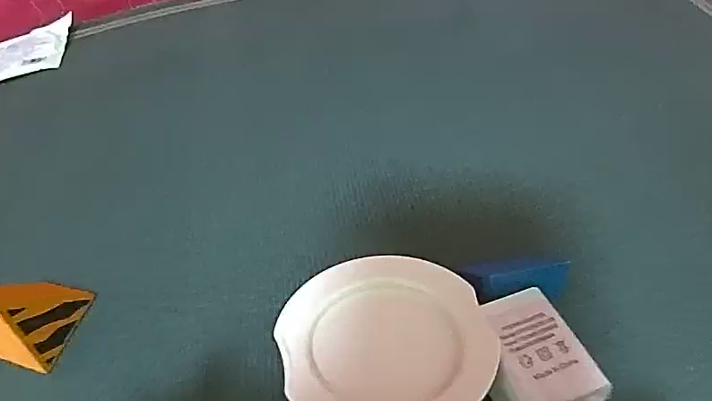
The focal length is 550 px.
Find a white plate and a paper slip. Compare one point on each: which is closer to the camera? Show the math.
White plate: at (390, 353), depth ≈ 15.6 cm
Paper slip: at (37, 48), depth ≈ 42.4 cm
Comparison: 15.6 < 42.4
Closer to the camera: white plate
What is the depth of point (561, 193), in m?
0.228
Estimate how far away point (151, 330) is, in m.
0.199
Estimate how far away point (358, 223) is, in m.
0.228
